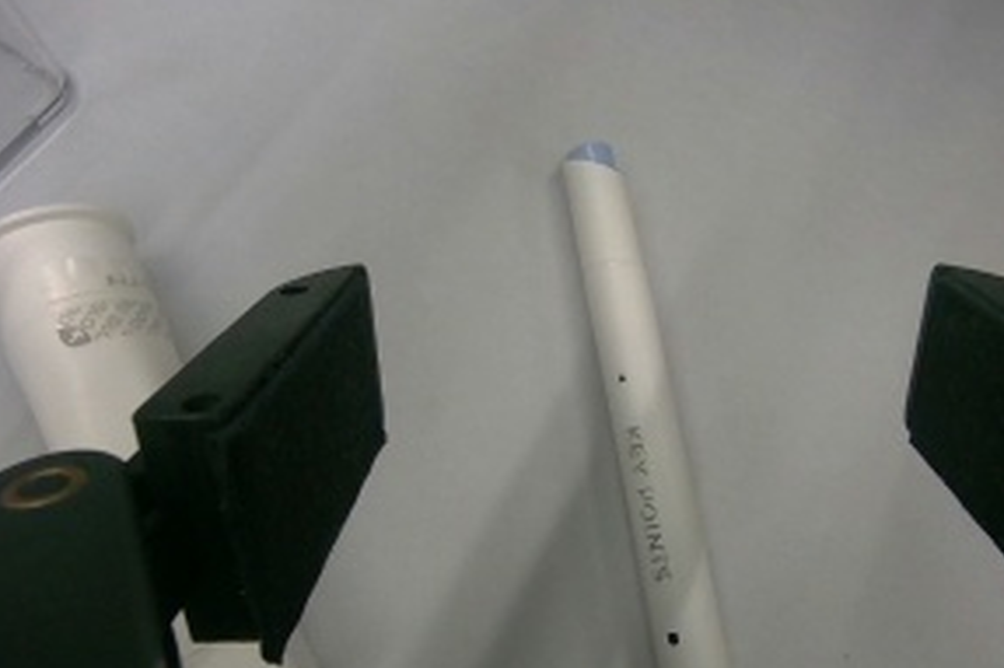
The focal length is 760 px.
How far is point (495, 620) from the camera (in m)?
0.140
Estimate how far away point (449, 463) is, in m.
0.147
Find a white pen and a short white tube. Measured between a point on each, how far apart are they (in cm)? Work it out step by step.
White pen: at (648, 452), depth ~ 14.6 cm
Short white tube: at (71, 302), depth ~ 12.3 cm
Gap across the image ~ 9.9 cm
Depth gap = 14.6 - 12.3 = 2.3 cm
Distance = sqrt(gap across the image**2 + depth gap**2) = sqrt(9.9**2 + 2.3**2) = 10.2 cm
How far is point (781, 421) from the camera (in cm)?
16.0
